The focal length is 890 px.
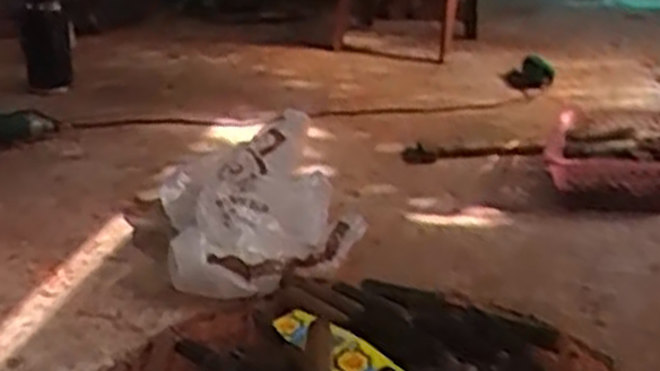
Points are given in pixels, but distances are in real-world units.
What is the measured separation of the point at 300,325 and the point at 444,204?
0.598 meters

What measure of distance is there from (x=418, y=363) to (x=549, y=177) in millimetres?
751

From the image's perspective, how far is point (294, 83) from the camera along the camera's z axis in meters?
2.186

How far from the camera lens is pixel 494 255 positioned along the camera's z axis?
4.154 feet

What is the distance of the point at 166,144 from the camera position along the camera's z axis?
167.8 cm

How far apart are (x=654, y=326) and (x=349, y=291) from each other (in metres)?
0.378

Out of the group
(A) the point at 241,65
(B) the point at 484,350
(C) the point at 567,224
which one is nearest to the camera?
(B) the point at 484,350

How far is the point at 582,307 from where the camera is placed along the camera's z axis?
3.764 feet

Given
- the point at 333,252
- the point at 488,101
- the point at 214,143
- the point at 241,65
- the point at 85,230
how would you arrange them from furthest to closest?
the point at 241,65 → the point at 488,101 → the point at 214,143 → the point at 85,230 → the point at 333,252

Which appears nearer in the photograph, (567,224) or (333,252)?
(333,252)

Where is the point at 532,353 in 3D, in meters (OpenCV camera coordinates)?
(0.216, 0.179, 0.958)

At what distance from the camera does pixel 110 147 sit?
1.663 metres

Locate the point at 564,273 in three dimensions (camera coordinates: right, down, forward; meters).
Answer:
(0.319, 0.119, 1.223)

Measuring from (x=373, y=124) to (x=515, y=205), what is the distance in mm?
678

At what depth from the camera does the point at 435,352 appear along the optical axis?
2.978 ft

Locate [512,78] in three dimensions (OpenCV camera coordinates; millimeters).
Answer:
(472, -277, 2314)

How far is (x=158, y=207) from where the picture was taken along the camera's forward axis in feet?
4.360

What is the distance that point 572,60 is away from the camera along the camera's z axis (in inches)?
98.36

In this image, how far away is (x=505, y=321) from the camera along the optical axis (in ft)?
3.339

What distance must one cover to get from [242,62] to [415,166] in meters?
0.869

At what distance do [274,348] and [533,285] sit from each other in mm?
430

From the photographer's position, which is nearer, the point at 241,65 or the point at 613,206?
the point at 613,206

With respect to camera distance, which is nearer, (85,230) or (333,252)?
(333,252)
